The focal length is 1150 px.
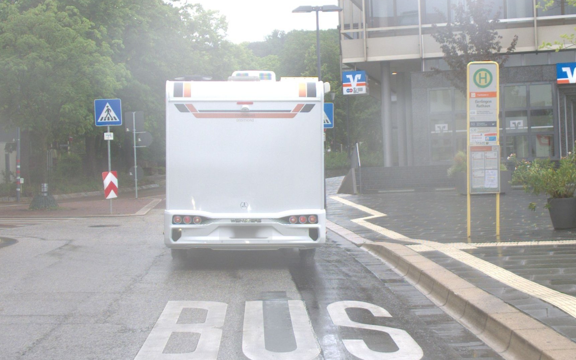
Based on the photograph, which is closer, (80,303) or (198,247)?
(80,303)

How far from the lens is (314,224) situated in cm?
1562

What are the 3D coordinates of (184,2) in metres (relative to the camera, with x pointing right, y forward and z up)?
(-6.03, 67.01, 10.28)

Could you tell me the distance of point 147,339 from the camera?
10037mm

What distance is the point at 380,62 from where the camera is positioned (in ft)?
176

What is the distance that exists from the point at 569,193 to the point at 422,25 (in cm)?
3126

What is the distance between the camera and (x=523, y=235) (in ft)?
65.7

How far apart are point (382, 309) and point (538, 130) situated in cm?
3529

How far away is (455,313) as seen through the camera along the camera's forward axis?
38.4 ft

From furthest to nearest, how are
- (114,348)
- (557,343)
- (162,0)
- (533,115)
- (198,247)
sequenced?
(162,0), (533,115), (198,247), (114,348), (557,343)

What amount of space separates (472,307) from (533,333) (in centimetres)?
223

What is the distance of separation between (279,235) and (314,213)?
56 centimetres

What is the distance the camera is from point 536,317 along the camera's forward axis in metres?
9.84

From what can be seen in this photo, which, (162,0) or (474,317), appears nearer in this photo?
(474,317)

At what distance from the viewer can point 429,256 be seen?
1613 centimetres

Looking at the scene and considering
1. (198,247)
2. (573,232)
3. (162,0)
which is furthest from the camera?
(162,0)

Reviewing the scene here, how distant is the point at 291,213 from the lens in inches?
617

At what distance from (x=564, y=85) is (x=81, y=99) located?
67.9ft

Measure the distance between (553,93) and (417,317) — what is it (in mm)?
36056

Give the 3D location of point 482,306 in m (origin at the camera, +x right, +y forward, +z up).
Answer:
(1.85, 10.89, -1.19)

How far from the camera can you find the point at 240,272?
15.6 meters

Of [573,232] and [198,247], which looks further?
[573,232]

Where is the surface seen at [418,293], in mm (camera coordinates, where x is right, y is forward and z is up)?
(1532, 13448, -1322)
